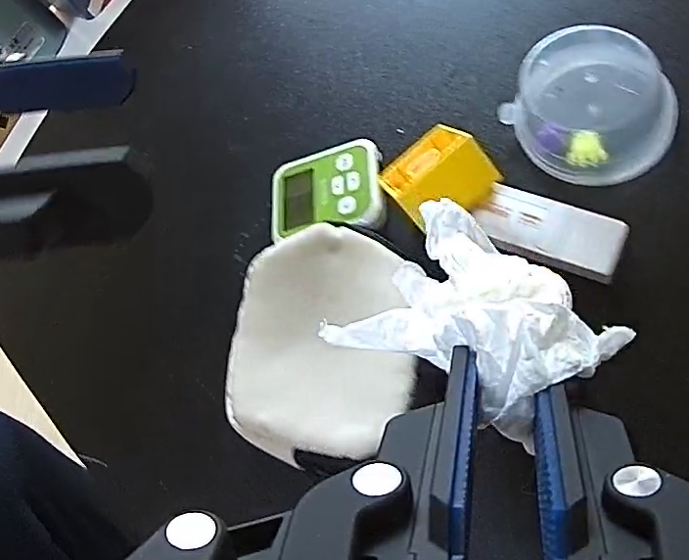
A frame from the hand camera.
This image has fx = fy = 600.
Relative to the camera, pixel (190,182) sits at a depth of 11 in.
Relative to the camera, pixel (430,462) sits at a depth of 4 in.
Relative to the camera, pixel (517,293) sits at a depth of 5 in.
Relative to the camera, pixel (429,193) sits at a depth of 8 in.
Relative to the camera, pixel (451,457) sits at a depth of 3 in.
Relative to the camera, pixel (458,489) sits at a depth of 3 in.
